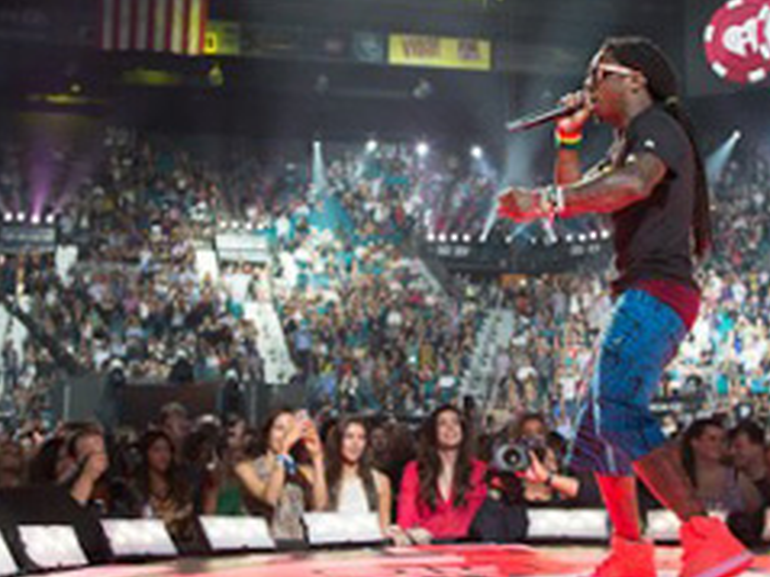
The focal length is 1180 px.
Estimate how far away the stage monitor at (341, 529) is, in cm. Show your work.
Edges: (307, 532), (384, 532)
Actual size ≈ 35.6 cm
Size in the image = 384 - 307 = 77 px
Distance from the camera = focal length * actual size / size in the image = 1180 * 35.6 / 77 = 545.6 cm
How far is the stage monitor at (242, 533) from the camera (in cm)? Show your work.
Edges: (202, 533), (270, 534)
Actual size ≈ 29.3 cm
Size in the image = sqrt((270 - 202)^2 + (534 - 533)^2) = 68 px
Distance from the camera = focal length * actual size / size in the image = 1180 * 29.3 / 68 = 508.4 cm
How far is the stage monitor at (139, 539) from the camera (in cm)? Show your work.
Edges: (105, 539), (172, 538)
Actual size ≈ 27.0 cm
Size in the image = sqrt((172 - 105)^2 + (539 - 538)^2) = 67 px
Distance from the camera = focal length * actual size / size in the image = 1180 * 27.0 / 67 = 475.5 cm
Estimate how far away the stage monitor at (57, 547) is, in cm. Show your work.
Edges: (18, 526), (86, 564)
Actual size ≈ 29.2 cm
Size in the image = sqrt((86 - 18)^2 + (564 - 526)^2) = 78 px
Distance from the camera = focal length * actual size / size in the image = 1180 * 29.2 / 78 = 441.7 cm
